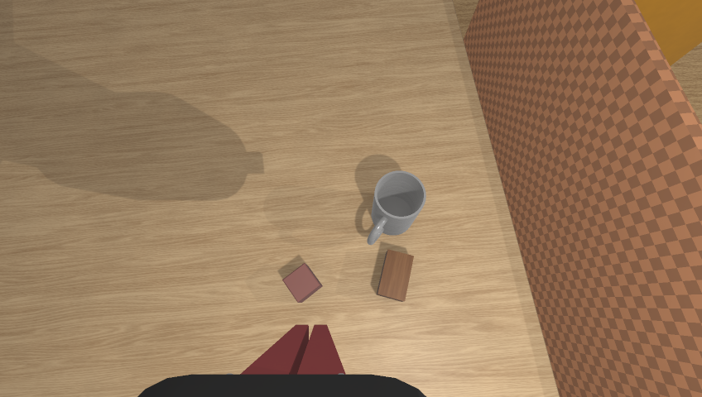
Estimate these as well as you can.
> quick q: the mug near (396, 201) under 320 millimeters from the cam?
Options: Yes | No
No
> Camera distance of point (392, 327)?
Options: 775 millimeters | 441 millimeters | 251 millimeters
441 millimeters
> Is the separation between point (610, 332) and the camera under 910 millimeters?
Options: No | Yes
Yes
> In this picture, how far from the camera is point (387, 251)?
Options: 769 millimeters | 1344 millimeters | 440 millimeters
440 millimeters
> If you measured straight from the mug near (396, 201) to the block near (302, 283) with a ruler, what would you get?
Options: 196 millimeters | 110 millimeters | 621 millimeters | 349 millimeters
196 millimeters
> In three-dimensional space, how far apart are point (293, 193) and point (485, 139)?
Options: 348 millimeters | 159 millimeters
348 millimeters
